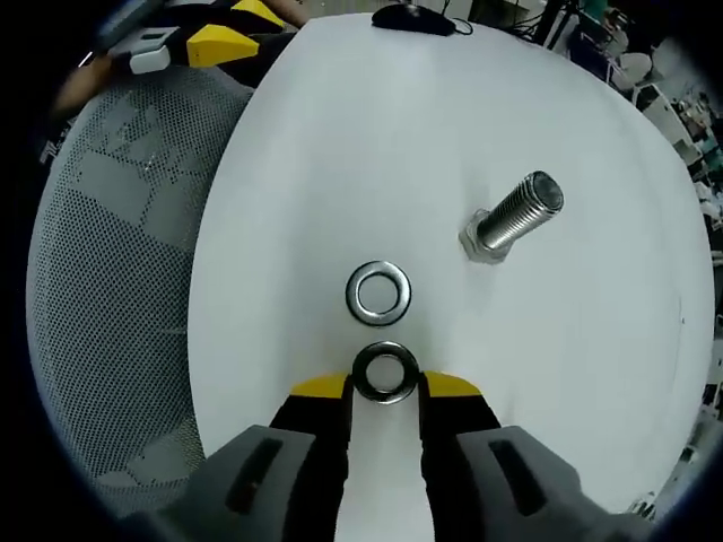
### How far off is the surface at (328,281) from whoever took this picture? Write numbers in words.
thirteen centimetres

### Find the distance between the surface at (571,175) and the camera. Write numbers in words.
fifteen centimetres

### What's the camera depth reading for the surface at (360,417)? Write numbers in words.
twelve centimetres

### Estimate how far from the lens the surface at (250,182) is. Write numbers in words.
fifteen centimetres

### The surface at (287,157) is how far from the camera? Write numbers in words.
fifteen centimetres

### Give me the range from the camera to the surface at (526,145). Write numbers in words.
fifteen centimetres

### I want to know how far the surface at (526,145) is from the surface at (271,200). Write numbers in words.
twenty-one centimetres

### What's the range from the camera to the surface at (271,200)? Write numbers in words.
fifteen centimetres

